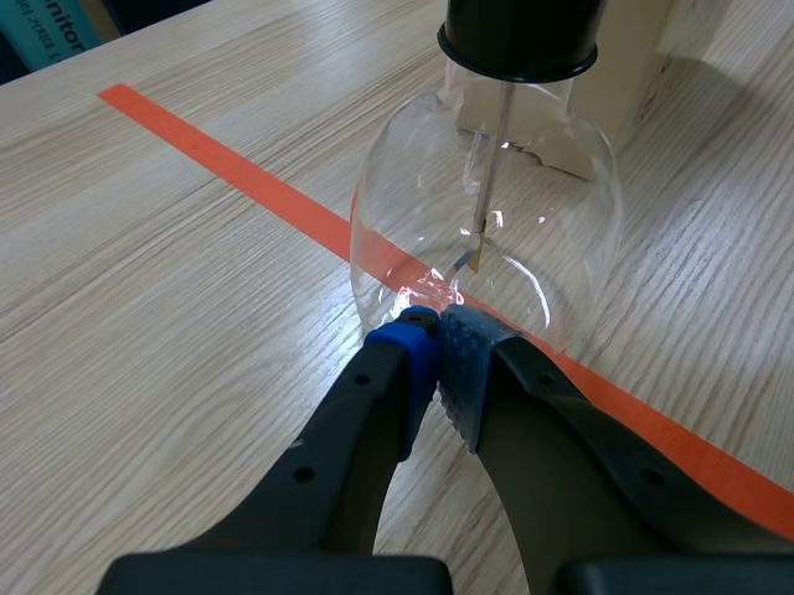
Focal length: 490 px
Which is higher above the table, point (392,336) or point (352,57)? point (392,336)
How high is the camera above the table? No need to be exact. 17 cm
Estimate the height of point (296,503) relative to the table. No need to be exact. 10 cm
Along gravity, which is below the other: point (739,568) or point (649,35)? point (649,35)
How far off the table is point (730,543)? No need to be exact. 11 cm
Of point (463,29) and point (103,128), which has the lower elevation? point (103,128)
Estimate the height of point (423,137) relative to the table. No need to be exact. 9 cm
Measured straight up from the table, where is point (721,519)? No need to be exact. 10 cm
